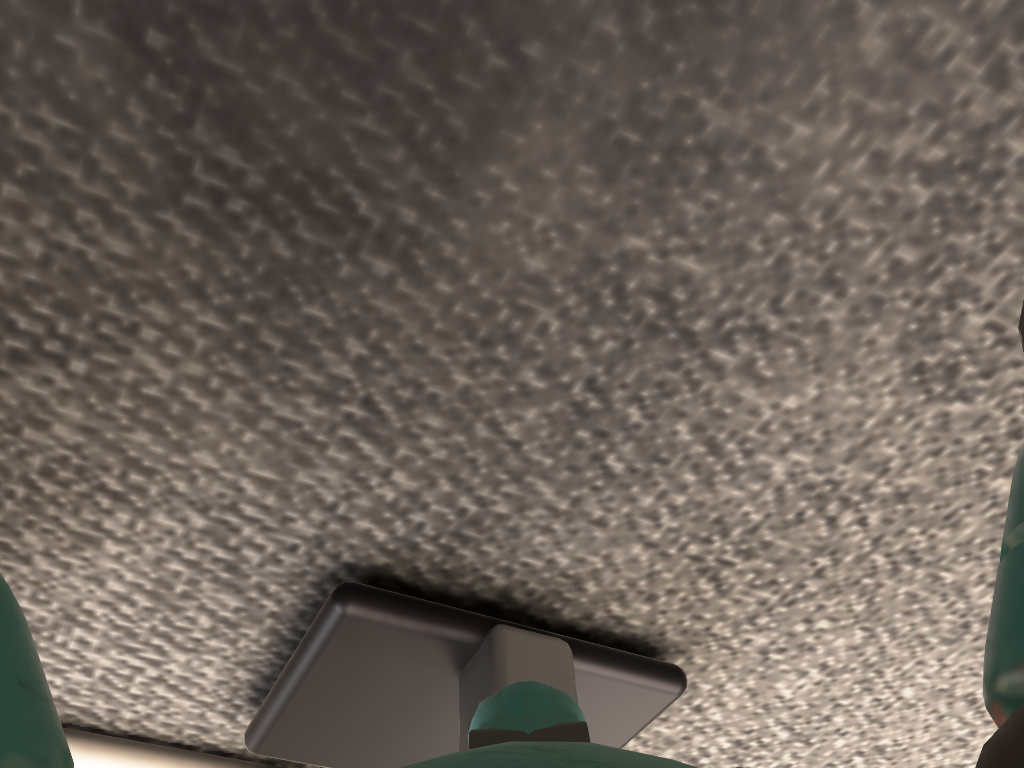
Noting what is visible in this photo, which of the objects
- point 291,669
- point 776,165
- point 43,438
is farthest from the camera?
point 291,669

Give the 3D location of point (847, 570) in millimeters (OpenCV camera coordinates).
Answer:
(111, 61, 309)

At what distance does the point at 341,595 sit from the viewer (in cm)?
28.1

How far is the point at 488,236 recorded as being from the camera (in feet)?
0.712

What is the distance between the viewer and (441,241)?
217 millimetres

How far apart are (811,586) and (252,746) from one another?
0.661 ft

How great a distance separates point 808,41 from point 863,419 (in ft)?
0.375

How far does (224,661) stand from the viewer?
1.064ft

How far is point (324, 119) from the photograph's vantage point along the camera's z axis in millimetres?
196

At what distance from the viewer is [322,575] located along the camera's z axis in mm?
296

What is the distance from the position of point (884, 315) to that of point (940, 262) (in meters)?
0.019

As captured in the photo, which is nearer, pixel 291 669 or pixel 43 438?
pixel 43 438

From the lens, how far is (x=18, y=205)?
0.205 metres

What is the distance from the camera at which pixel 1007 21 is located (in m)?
0.190

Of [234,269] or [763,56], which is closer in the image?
[763,56]

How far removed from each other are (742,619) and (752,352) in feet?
0.398

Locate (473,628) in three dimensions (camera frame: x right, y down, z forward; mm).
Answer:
(-12, 77, 294)

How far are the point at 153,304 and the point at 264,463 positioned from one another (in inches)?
2.29

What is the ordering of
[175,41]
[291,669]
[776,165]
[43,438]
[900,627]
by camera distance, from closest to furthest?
[175,41], [776,165], [43,438], [291,669], [900,627]

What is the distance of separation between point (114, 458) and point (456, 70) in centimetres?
14.6

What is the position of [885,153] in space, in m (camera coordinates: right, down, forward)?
(0.083, -0.051, 0.208)

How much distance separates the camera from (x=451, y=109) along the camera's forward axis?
19.6 centimetres

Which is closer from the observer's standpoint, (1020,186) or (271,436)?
(1020,186)
